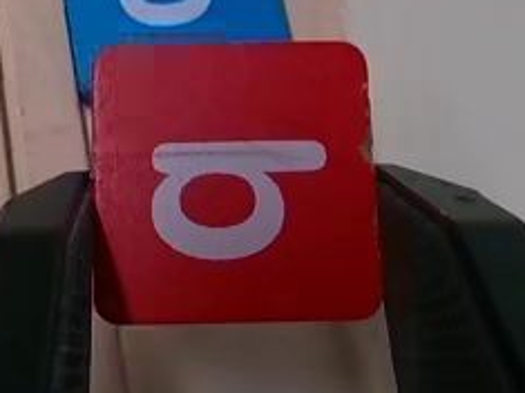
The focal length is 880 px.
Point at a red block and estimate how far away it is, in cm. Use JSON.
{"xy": [235, 184], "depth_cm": 9.6}
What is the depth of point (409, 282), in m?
0.09
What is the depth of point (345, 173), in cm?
9.7
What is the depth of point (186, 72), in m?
0.10
